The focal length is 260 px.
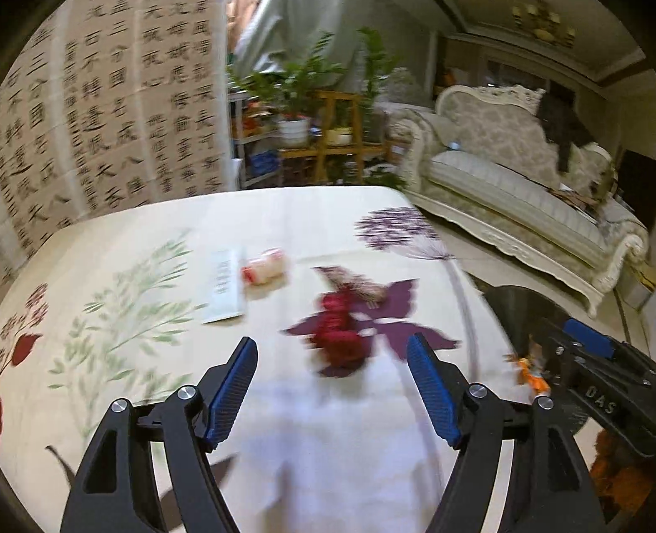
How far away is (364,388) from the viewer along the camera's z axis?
0.160m

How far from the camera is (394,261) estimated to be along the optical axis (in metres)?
0.266

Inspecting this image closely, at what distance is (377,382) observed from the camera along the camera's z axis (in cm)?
16.3

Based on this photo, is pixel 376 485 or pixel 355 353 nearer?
pixel 376 485

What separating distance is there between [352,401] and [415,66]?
4.646 metres

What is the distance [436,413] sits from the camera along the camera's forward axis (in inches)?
2.85

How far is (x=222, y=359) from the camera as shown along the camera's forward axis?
17.2cm

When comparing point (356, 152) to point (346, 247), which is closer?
point (346, 247)

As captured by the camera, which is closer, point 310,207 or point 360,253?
point 360,253

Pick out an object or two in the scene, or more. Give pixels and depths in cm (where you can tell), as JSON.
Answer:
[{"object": "calligraphy screen", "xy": [99, 120]}, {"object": "wooden plant stand", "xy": [328, 133], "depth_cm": 109.8}, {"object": "floral tablecloth", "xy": [141, 245], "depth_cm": 28.1}, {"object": "crumpled red wrapper", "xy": [339, 333], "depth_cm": 16.1}, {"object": "white paper slip", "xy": [223, 287], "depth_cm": 21.8}, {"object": "pink-and-white wrapper", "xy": [264, 268], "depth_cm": 22.5}]

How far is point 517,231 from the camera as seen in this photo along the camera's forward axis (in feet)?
3.883

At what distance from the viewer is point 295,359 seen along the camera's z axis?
0.177m

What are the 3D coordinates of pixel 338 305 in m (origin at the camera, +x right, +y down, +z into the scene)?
(0.008, 0.030, 0.191)

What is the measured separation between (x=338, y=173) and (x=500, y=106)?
1502mm

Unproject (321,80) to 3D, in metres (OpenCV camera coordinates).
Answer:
(-0.040, -1.068, 1.185)

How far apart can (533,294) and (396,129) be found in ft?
4.606

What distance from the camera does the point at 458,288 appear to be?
0.777 feet

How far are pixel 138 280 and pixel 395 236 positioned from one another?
310 mm
